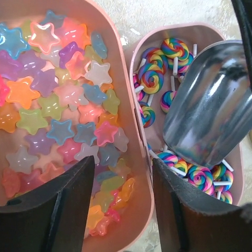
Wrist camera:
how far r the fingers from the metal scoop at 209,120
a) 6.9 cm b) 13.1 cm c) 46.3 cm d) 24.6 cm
a)
